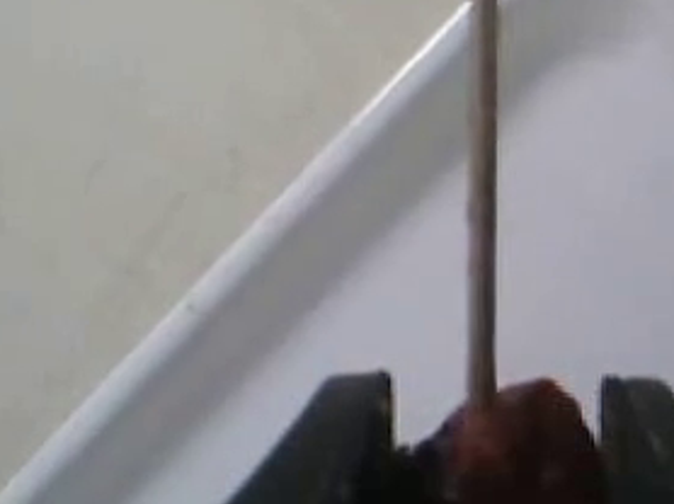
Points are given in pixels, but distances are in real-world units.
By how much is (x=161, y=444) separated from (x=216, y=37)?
87 millimetres

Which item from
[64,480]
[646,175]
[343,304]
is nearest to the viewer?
[646,175]

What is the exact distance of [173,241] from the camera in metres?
0.264

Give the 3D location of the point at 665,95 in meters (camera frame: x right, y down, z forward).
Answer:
(0.063, -0.030, 0.222)

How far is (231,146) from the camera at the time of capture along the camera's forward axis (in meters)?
0.258

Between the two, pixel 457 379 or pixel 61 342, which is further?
pixel 61 342

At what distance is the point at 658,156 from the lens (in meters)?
0.224

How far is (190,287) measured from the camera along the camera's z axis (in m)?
0.263

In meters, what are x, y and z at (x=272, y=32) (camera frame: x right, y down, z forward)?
(-0.014, -0.046, 0.253)

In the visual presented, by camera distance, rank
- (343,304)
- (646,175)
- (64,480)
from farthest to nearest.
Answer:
(64,480)
(343,304)
(646,175)

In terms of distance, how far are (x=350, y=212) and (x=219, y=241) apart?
3.2 centimetres

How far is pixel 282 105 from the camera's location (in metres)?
0.253

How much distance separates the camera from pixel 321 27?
24.9cm

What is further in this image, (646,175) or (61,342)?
(61,342)

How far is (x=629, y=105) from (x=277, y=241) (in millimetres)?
76

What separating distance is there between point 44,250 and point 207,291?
0.045 metres

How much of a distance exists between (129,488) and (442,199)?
93 millimetres

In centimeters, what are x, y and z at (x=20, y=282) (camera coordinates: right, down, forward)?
(-6.9, 0.6, 27.9)

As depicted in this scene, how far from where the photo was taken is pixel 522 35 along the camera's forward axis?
0.228 metres

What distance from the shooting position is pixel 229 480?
261mm

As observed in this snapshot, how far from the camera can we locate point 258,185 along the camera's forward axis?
0.256 m

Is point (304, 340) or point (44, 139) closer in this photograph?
point (304, 340)

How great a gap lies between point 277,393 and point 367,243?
0.037 meters
